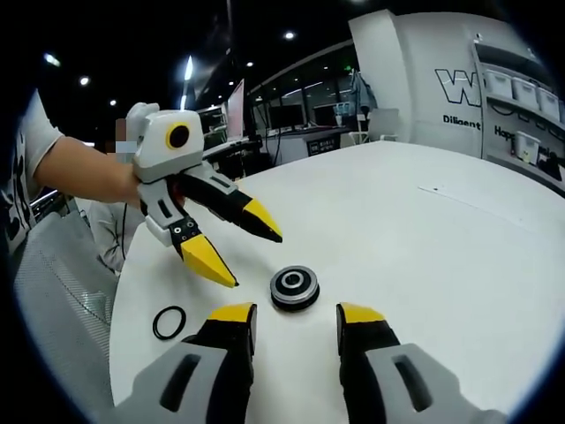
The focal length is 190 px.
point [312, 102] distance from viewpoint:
3584 millimetres
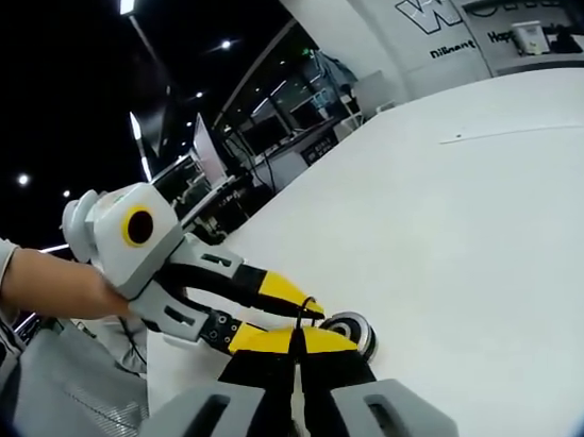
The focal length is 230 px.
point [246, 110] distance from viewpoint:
4464 millimetres
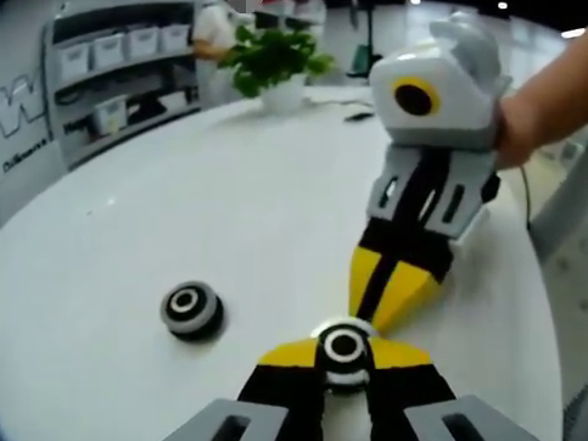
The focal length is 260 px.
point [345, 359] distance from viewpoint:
106 millimetres
